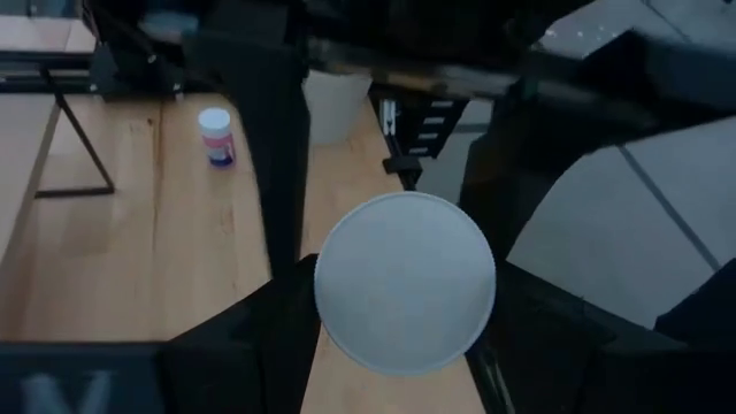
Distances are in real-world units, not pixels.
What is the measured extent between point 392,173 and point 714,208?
7.733 ft

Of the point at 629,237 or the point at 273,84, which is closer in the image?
the point at 273,84

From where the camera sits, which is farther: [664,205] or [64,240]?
[664,205]

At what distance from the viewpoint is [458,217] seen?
0.097 m

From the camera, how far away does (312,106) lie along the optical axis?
51.0 cm

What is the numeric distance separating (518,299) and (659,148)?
9.170 feet

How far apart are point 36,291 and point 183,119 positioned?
289mm

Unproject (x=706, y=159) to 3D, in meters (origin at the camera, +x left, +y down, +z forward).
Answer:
(-2.079, -0.318, 2.277)

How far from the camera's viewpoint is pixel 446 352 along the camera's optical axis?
95mm

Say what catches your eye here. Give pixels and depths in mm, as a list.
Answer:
- pinkish bottle [215,136]: 470 mm

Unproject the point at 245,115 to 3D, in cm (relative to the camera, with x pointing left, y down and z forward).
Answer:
(3.6, -2.7, 10.6)

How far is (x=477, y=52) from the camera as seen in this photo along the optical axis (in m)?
0.111

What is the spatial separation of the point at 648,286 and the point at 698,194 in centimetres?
85.1

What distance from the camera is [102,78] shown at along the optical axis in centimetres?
53.5

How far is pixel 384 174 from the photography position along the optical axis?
0.572m

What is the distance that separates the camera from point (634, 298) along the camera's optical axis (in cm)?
158.7

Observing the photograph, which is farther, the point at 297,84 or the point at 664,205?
the point at 664,205

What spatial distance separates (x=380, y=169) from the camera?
576 millimetres
